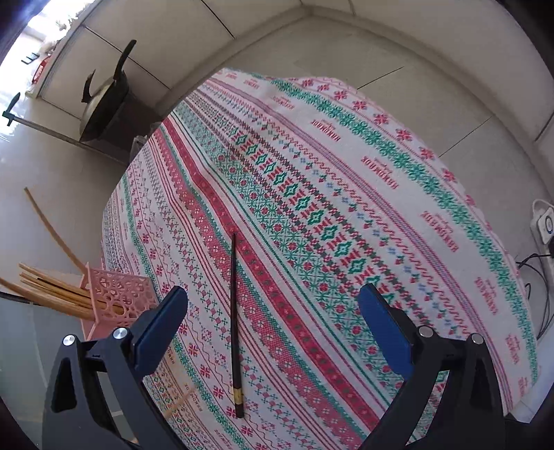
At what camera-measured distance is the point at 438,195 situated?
0.437 ft

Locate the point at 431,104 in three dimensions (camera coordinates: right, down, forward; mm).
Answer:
(419, -333, 375)

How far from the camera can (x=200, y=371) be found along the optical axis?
0.638 ft

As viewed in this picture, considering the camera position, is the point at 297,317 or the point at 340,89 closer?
the point at 297,317

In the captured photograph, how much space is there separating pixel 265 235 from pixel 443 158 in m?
0.451

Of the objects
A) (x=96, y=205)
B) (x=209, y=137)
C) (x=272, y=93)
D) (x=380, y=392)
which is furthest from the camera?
(x=96, y=205)

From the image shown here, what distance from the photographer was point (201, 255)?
0.736 ft

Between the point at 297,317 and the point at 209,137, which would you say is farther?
the point at 209,137

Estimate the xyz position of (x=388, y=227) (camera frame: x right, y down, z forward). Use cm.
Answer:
(9.0, -0.1, 15.0)

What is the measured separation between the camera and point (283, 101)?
227mm

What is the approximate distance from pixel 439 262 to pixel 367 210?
74mm

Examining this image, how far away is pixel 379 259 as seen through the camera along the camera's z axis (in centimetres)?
14.9

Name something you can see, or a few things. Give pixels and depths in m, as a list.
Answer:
- cloth (346, 194): 0.172 m
- black chopstick (234, 318): 0.188 m

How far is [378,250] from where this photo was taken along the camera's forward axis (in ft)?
0.493

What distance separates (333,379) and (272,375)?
55 millimetres

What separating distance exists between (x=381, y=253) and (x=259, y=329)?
12.3cm

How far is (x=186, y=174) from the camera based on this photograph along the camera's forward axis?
257 mm

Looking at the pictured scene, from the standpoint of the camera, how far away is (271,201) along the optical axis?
0.660ft
